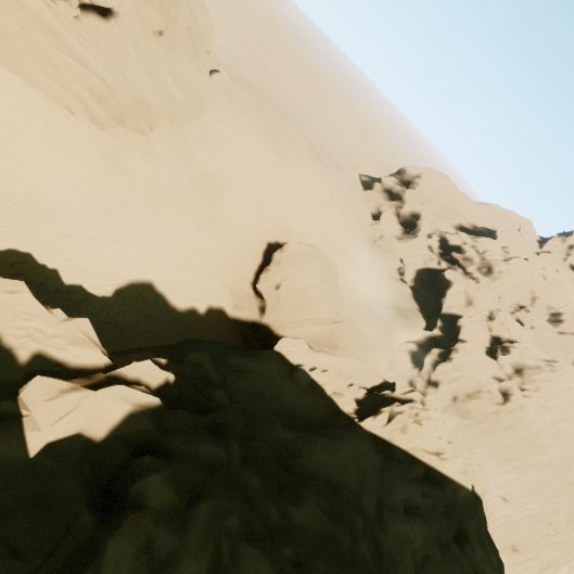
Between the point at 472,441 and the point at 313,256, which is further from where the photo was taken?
the point at 472,441

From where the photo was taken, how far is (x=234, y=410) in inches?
470

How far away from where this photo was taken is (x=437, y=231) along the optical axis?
65014 mm

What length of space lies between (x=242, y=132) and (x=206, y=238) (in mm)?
15742

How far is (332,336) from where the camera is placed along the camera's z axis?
30.7m

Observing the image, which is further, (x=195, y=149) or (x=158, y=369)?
(x=195, y=149)

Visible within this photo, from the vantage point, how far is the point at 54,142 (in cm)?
2064

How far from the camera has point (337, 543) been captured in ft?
31.2

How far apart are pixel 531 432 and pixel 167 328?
34.6 m

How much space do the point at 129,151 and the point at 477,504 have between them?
29.9 metres

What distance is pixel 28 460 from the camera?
4.78m

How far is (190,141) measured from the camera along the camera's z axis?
29.6m

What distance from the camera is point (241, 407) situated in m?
12.5

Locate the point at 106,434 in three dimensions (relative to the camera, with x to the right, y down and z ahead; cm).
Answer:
(-296, 241, 594)

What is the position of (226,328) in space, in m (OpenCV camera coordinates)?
(-4.46, 2.97, 26.02)

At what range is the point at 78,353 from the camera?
719 centimetres

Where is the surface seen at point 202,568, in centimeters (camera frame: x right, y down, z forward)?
(-127, 424, 555)

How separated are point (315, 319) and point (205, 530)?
74.1 ft

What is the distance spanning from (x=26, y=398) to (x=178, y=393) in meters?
3.95

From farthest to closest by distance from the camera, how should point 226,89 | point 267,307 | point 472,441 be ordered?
point 226,89
point 472,441
point 267,307

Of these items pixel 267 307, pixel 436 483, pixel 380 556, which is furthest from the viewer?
pixel 267 307

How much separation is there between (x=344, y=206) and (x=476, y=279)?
24563mm

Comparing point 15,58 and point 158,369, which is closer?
point 158,369
